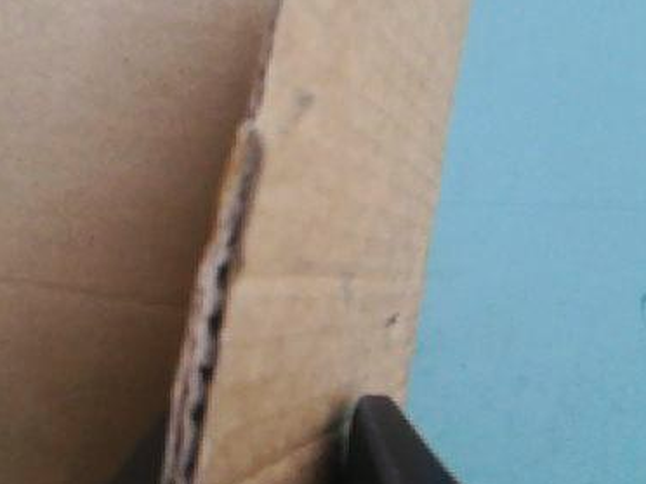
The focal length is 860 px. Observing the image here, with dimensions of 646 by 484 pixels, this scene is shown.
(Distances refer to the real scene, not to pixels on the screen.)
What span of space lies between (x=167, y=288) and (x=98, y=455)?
32 millimetres

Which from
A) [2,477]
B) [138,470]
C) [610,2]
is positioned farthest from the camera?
[610,2]

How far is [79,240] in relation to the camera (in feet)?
0.497

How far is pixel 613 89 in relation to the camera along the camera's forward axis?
0.598 feet

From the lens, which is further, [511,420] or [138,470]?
[511,420]

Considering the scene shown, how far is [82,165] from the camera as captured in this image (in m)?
0.152

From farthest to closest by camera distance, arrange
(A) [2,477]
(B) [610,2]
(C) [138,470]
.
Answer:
(B) [610,2] → (A) [2,477] → (C) [138,470]

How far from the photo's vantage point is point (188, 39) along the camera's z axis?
0.513 ft

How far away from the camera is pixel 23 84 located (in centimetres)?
14.8

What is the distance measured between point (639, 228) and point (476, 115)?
43mm

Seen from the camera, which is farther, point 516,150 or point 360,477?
point 516,150

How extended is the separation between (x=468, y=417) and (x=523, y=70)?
71mm

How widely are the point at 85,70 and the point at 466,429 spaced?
10.1 cm

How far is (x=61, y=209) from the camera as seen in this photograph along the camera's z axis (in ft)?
0.494

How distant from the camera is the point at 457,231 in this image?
17.3 centimetres

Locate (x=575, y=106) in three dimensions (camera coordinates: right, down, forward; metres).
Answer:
(0.052, -0.028, 0.180)

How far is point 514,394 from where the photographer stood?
0.177m

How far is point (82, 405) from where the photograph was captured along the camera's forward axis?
152 millimetres

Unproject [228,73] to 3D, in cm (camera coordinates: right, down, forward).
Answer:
(-1.8, -3.1, 15.8)

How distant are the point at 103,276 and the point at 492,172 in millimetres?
79

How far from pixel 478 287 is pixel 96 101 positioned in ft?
0.271

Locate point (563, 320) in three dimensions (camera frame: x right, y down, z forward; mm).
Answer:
(49, 16, 180)

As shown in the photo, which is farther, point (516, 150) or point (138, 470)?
point (516, 150)
